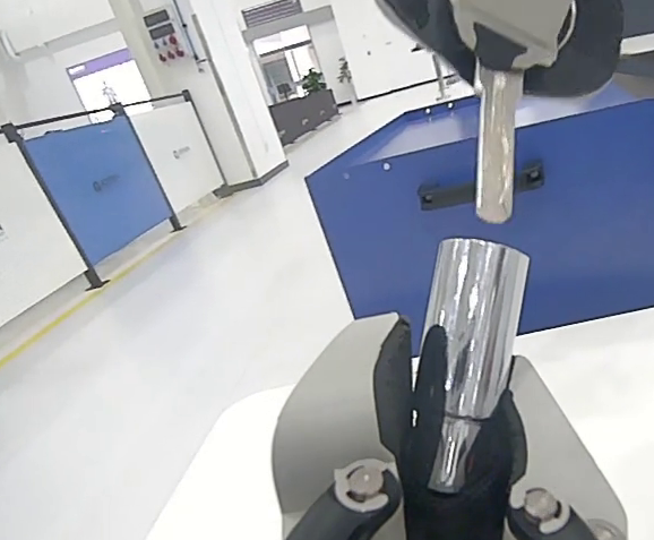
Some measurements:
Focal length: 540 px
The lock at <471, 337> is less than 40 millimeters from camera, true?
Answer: no
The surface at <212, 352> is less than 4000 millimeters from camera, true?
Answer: yes
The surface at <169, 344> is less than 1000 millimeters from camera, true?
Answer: no
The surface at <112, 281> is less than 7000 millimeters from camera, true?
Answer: yes
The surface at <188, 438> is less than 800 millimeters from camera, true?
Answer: no
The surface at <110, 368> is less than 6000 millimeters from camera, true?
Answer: yes
